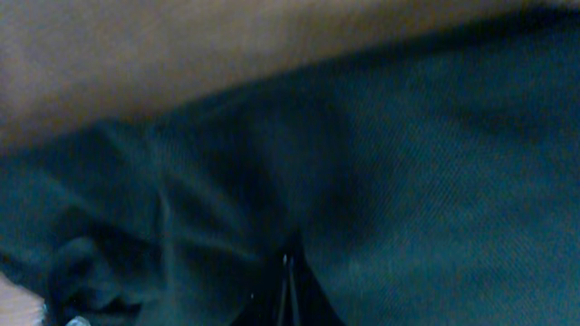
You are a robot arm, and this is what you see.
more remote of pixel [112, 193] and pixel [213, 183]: Pixel [112, 193]
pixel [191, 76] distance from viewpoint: 14.2 cm
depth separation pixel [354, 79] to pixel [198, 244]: 3.7 cm
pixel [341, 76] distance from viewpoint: 12.1 cm
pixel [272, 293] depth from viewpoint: 6.7 cm
